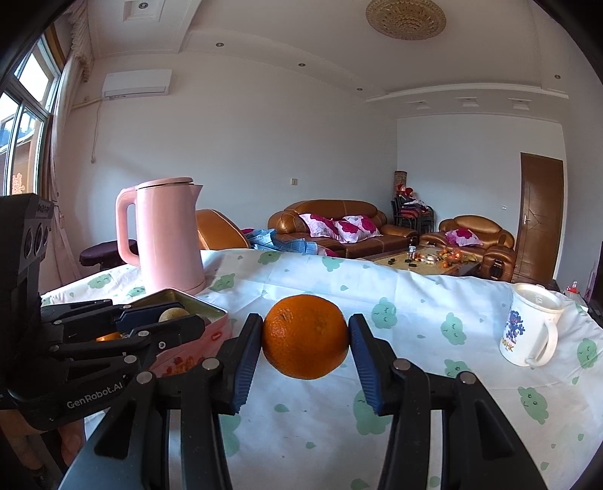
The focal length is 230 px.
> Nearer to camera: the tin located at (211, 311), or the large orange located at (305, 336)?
The large orange, I think.
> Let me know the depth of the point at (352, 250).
Roughly 247.3 centimetres from the viewpoint.
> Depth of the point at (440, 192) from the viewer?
It's about 361.2 centimetres away.
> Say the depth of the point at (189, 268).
Around 40.8 centimetres.
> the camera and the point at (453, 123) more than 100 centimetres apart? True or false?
true
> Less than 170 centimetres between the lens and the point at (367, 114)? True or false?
false
